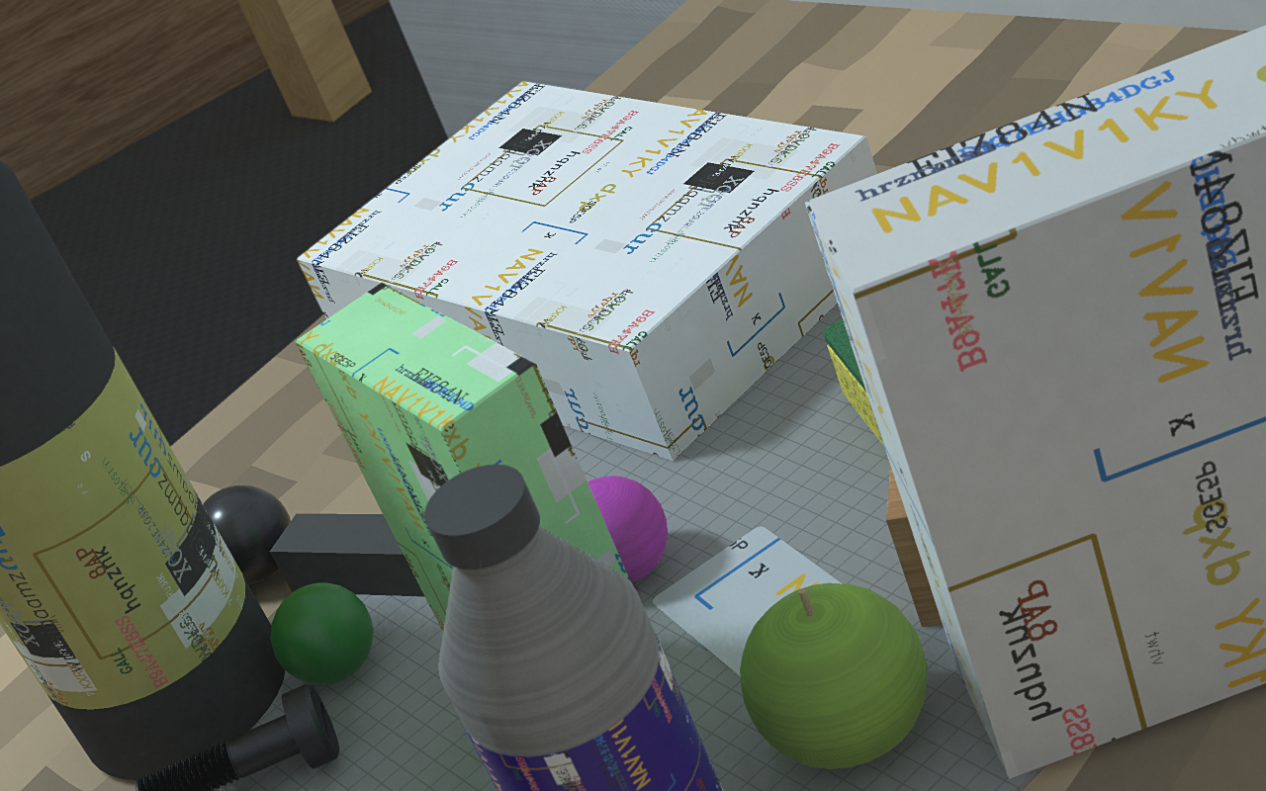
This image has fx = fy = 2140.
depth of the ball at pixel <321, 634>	82 centimetres.
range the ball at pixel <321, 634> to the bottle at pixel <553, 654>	24 centimetres.
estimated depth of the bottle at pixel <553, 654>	60 centimetres.
